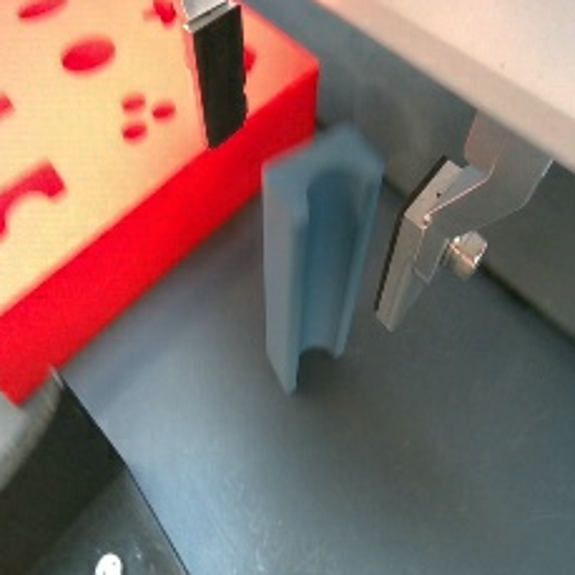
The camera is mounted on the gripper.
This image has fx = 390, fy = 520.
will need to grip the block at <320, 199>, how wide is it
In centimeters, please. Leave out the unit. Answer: 4.1
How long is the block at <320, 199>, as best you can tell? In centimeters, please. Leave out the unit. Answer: 9.8
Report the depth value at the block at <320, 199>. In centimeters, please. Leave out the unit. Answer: 14.7
